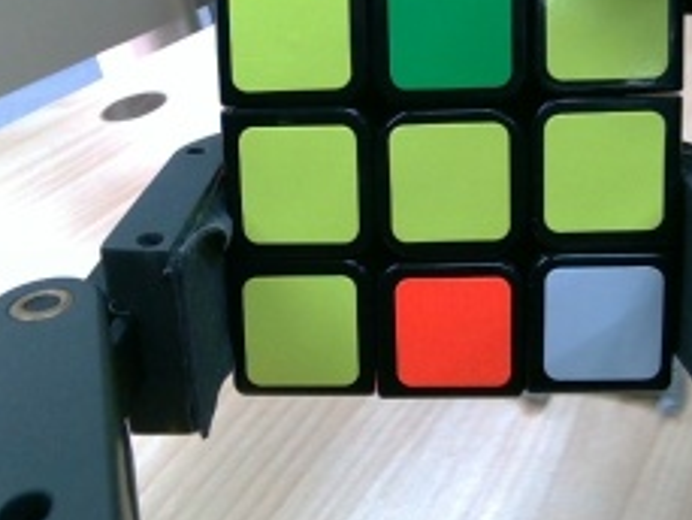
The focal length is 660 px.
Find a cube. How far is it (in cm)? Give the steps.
Location: (451, 170)
Opposite edges: (226, 178), (679, 162)
Span in pixels = sqrt((679 - 226)**2 + (178 - 162)**2) = 453 px
Real span ~ 5.9 cm
Depth = focal length * real span / span in pixels = 660 * 5.9 / 453 = 8.6 cm
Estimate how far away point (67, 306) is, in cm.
7.1
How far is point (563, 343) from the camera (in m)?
0.084
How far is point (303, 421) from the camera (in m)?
0.216
